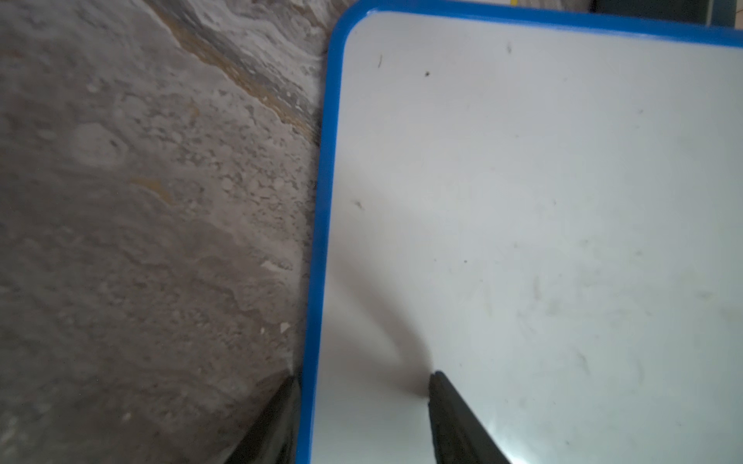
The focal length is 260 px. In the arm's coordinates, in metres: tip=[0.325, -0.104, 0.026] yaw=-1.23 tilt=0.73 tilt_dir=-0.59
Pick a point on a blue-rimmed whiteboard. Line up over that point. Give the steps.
Blue-rimmed whiteboard: pixel (527, 248)
Going straight down, the gripper lands at: (361, 381)
Error right in the picture ≈ 0.051 m
Error up in the picture ≈ 0.046 m
Picture right, in the arm's axes = (cos(yaw), sin(yaw)) = (cos(-1.23), sin(-1.23)) = (0.334, -0.942)
Picture up, in the arm's axes = (-sin(yaw), cos(yaw)) = (0.942, 0.334)
Move = error right × picture right + error up × picture up = 0.051 × (0.334, -0.942) + 0.046 × (0.942, 0.334) = (0.060, -0.033) m
New position = tip + move = (0.325, -0.104) + (0.060, -0.033) = (0.385, -0.137) m
Distance to move = √(0.060² + (-0.033)²) = 0.068 m
Lined up before moving (within 0.02 m)? 0.068 ≥ 0.02, so no
